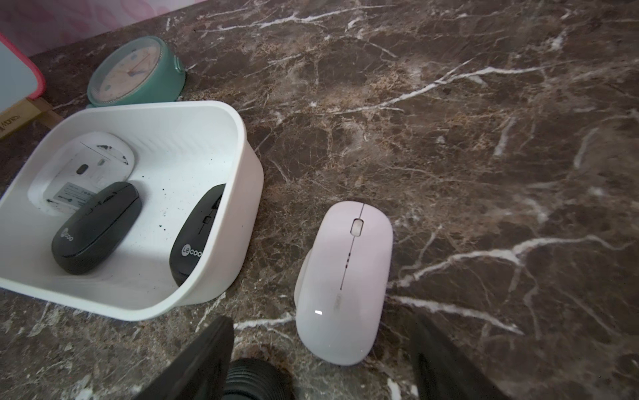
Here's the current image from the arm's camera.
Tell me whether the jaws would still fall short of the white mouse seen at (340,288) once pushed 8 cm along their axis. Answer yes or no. no
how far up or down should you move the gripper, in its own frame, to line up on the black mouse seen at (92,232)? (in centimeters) down: 3.8 cm
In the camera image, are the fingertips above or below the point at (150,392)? above
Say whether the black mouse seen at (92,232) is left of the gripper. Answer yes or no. yes
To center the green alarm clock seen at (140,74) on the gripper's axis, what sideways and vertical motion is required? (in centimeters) left: 24.4 cm and up: 9.6 cm
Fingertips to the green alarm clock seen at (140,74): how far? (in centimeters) about 38.4 cm
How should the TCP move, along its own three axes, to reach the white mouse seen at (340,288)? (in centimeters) right: 1.5 cm, down: 2.8 cm and forward: 4.7 cm
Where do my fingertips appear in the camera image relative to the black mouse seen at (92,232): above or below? below
